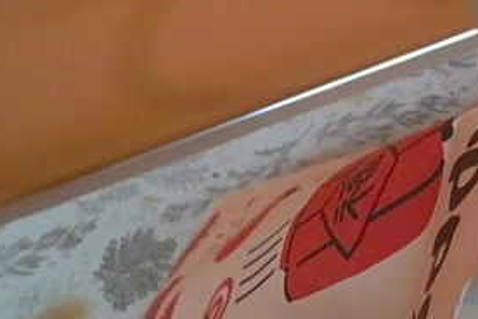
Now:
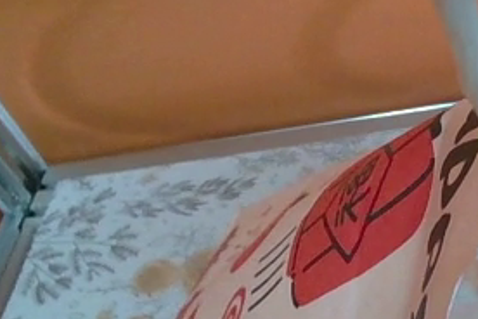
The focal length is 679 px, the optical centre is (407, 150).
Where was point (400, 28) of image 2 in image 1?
[215, 34]
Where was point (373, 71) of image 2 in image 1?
[200, 83]
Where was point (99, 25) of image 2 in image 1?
out of view
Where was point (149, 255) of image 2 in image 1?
out of view
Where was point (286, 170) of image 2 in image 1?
[127, 204]
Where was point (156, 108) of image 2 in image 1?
out of view
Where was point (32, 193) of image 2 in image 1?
out of view
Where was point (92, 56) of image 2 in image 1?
out of view
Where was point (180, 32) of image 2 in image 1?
out of view
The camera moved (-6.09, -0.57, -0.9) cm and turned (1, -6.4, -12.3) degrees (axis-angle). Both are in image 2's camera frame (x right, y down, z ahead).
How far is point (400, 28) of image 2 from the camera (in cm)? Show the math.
Same point in image 1: (215, 34)
Lens distortion: small
Without the rotation = (215, 34) rotated by (-1, 6.4, 12.3) degrees = (321, 19)
Shift in x = 321 − 400 = -79 px
Pixels from centre = 321 − 407 = -86 px
Depth = (focal length × move right − pixels from centre × move ahead) ÷ shift = (679 × (-6.09) − (-86) × (-0.9)) ÷ (-79) = (-4135.11 − 77.4) ÷ (-79) = -4212.51 ÷ (-79) = 53.3 cm
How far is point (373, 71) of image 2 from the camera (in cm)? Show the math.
Same point in image 1: (200, 83)
Lens distortion: small
Without the rotation = (200, 83) rotated by (-1, 6.4, 12.3) degrees = (297, 63)
Shift in x = 297 − 373 = -76 px
Pixels from centre = 297 − 407 = -110 px
Depth = (focal length × move right − pixels from centre × move ahead) ÷ shift = (679 × (-6.09) − (-110) × (-0.9)) ÷ (-76) = (-4135.11 − 99) ÷ (-76) = -4234.11 ÷ (-76) = 55.7 cm
